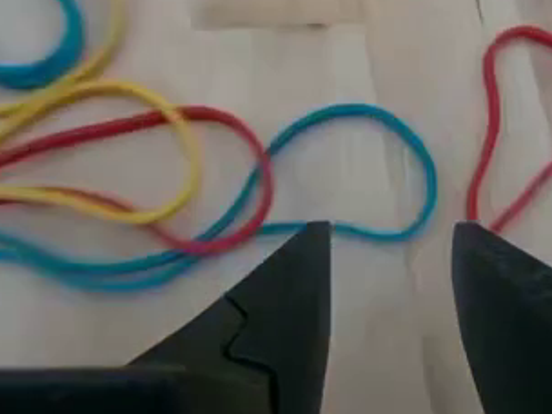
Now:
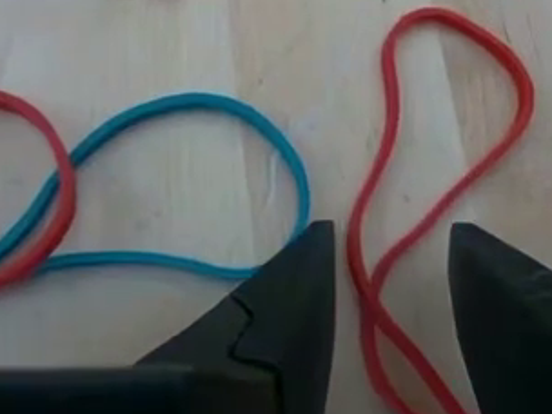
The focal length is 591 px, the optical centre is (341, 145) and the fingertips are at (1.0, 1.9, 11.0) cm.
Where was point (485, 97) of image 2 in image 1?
out of view
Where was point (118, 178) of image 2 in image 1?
[298, 170]
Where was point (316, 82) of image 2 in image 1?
[434, 91]
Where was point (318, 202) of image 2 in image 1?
[443, 183]
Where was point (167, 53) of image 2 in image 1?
[323, 73]
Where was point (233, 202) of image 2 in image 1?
[379, 184]
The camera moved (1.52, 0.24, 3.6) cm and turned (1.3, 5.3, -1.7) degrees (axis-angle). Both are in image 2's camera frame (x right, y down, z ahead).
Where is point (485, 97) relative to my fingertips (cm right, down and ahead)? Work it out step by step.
Match in image 1: out of view, so can't triangulate
Depth by eye ≈ 12.9 cm
Right of the camera = (x - centre x) * depth / focal length = (485 - 341) * 12.9 / 591 = 3.1 cm
Down from the camera = (y - centre y) * depth / focal length = (97 - 145) * 12.9 / 591 = -1.0 cm
From the fingertips = (right, down, depth) - fingertips = (3.1, -1.0, 12.9) - (1.0, 1.9, 11.0) = (2.1, -2.9, 1.9) cm
If I closed now, would that point be between the fingertips? no
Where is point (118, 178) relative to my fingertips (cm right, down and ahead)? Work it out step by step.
Match in image 1: (298, 170)
Lens distortion: small
With the camera's turn undone = (298, 170) rotated by (-1.3, -5.3, 1.7) degrees = (241, 182)
Shift in x = 241 - 118 = 123 px
Pixels from centre = 241 - 341 = -100 px
Depth = (focal length * move right - pixels from centre * move ahead) / shift = (591 * 1.52 - (-100) * 3.6) / 123 = (898.32 - (-360)) / 123 = 1258.32 / 123 = 10.2 cm
Right of the camera = (x - centre x) * depth / focal length = (118 - 341) * 10.2 / 591 = -3.8 cm
Down from the camera = (y - centre y) * depth / focal length = (178 - 145) * 10.2 / 591 = 0.6 cm
From the fingertips = (right, down, depth) - fingertips = (-3.8, 0.6, 10.2) - (1.0, 1.9, 11.0) = (-4.8, -1.3, -0.8) cm
If I closed now, would that point be between the fingertips? maybe
